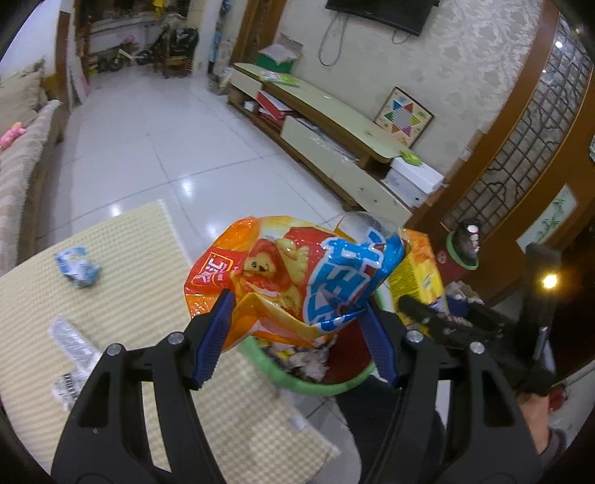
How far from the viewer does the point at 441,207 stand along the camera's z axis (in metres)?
1.141

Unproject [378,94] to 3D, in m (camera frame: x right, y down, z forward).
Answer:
(0.524, -0.886, 1.202)

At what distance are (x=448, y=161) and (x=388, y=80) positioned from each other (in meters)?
0.614

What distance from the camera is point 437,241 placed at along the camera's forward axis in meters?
1.224

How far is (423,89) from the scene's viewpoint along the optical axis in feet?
3.222

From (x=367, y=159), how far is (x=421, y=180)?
28.6cm

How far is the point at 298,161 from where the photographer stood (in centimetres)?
143.7

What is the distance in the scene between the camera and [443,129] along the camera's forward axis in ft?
3.303

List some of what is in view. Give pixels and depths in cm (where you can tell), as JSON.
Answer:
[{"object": "clear wrapper", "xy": [70, 339]}, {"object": "blue wrapper", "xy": [76, 267]}, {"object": "checked table", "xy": [123, 261], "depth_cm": 29.2}]

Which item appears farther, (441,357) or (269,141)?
(269,141)

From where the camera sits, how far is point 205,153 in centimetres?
124.3

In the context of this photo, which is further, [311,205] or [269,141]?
[269,141]

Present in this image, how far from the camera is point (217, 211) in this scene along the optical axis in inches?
39.37

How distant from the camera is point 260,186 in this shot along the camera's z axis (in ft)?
3.909

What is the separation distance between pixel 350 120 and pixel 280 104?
488mm

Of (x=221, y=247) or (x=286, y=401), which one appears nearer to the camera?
(x=221, y=247)

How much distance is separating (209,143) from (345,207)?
37.03 inches

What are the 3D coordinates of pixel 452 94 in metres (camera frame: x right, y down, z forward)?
(0.862, -0.768, 0.871)
